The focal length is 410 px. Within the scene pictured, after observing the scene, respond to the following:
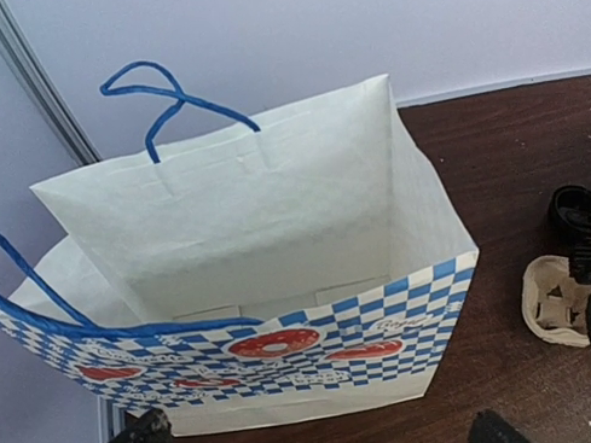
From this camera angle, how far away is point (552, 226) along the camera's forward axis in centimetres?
45.9

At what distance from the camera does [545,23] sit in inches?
22.95

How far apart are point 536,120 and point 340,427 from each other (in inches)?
22.32

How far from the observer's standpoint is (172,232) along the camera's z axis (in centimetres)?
34.3

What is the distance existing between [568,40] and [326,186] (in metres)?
0.66

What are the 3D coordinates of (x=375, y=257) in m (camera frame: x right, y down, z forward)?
(0.087, 0.040, 0.438)

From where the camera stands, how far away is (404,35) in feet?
1.91

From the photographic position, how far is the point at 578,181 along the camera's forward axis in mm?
500

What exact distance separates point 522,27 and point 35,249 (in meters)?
0.84

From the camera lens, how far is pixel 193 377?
9.56 inches

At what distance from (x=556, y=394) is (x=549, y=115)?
18.55 inches

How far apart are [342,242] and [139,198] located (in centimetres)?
20.2

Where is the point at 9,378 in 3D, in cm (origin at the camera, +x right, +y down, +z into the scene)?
(-29.8, 16.0, 32.9)

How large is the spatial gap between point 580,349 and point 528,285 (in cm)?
10.7

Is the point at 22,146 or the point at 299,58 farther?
the point at 299,58

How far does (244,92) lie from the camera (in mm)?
615

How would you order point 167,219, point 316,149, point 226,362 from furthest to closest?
point 167,219, point 316,149, point 226,362

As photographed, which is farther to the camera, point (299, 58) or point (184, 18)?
point (299, 58)

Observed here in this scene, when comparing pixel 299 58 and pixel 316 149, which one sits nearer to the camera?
pixel 316 149

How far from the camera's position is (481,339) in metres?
0.41

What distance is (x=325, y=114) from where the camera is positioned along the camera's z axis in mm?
268

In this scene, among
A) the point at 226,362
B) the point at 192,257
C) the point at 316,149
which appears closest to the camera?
the point at 226,362

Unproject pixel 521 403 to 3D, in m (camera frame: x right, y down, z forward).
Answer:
(0.236, 0.193, 0.352)
